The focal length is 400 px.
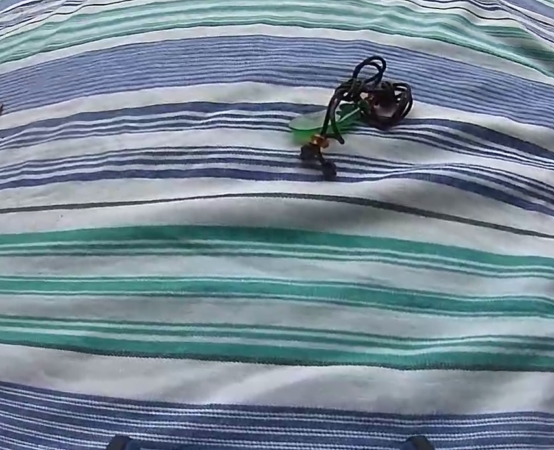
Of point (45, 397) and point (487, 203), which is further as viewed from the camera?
point (487, 203)

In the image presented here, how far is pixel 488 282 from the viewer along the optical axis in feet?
0.43

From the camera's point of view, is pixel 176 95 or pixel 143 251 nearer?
pixel 143 251

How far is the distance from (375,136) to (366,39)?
0.287ft

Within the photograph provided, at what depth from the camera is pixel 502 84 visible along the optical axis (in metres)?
0.20

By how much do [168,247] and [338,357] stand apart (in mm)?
70

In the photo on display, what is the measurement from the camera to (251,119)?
0.17 metres

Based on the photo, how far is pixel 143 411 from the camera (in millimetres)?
108

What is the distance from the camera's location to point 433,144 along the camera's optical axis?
0.17 metres

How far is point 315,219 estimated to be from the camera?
0.14 meters

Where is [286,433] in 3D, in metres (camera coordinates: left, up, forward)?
(-0.003, -0.060, 0.104)

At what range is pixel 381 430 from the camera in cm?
10.4

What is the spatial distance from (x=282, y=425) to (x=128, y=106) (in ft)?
0.53

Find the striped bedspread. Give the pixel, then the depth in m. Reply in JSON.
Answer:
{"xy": [273, 304], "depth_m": 0.127}

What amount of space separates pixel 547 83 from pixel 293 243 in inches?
8.28

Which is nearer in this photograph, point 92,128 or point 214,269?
point 214,269

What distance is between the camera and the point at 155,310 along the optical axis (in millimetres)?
126

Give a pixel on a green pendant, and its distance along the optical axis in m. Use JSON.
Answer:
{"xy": [353, 109], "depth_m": 0.172}

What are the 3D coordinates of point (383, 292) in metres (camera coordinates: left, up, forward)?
(-0.036, -0.022, 0.129)
